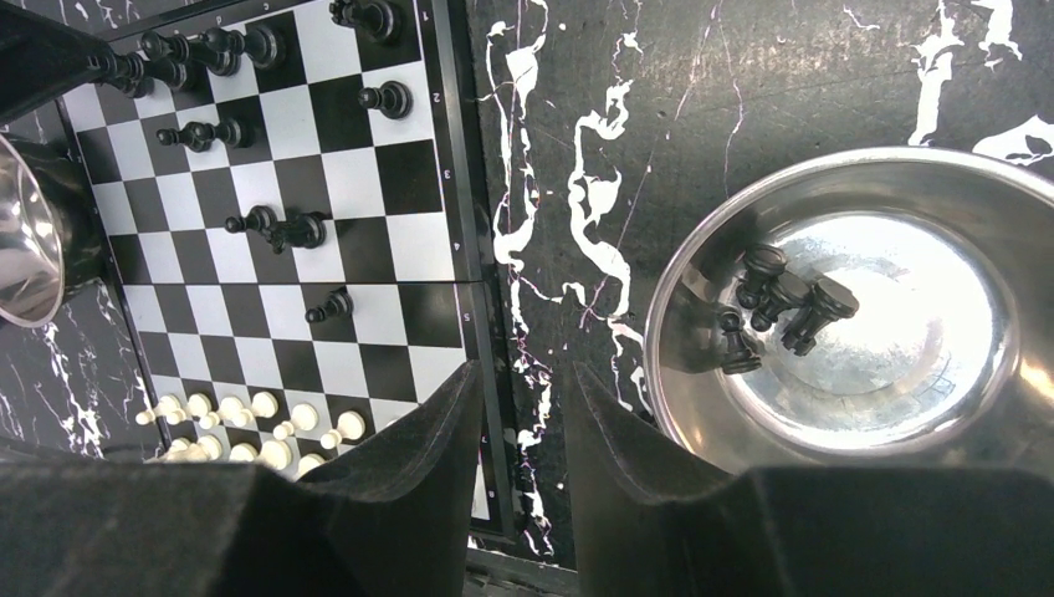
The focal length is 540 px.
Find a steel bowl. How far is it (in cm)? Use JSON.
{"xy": [37, 291], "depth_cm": 38.5}
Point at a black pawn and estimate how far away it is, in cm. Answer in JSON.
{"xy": [835, 305], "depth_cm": 18.9}
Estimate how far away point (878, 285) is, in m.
0.19
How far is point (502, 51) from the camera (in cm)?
22.6
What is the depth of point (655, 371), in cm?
19.8
